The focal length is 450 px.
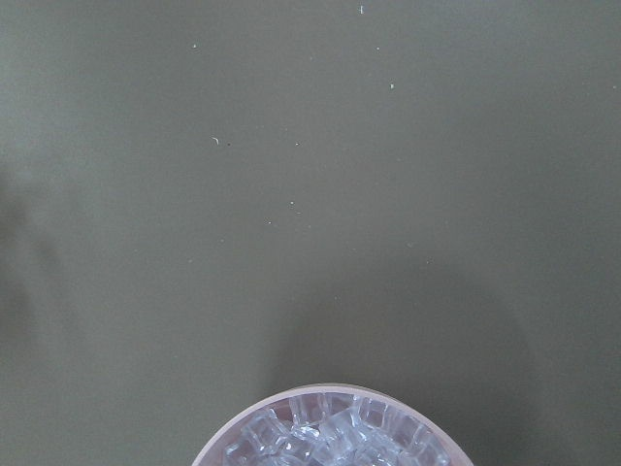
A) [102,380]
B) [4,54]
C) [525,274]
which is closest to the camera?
[525,274]

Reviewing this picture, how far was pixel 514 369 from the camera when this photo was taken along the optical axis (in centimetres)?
35.1

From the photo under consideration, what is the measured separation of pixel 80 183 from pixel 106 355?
150 mm

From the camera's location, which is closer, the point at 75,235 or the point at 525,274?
the point at 525,274

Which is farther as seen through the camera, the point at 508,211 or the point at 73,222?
the point at 73,222

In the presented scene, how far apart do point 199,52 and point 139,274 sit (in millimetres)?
196

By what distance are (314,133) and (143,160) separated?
149 millimetres

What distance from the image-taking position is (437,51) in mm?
371

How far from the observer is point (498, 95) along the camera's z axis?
365mm

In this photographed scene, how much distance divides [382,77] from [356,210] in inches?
4.44

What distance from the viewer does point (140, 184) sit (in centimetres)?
38.6

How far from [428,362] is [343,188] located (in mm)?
154

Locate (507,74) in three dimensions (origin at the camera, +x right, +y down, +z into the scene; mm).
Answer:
(159, -131, 365)

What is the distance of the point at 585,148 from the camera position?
0.356m

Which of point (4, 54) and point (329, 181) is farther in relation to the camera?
point (4, 54)

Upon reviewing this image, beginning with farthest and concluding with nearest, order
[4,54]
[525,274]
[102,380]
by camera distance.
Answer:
[4,54]
[102,380]
[525,274]

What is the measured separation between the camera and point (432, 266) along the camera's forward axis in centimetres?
36.1

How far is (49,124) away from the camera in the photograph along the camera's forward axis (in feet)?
1.300

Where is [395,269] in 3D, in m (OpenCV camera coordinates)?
(0.068, 0.027, 0.363)

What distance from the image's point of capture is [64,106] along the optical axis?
0.396m

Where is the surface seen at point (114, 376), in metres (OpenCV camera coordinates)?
(-0.164, 0.118, 0.377)

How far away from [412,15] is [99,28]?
27.3 centimetres

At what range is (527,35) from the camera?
36.6cm
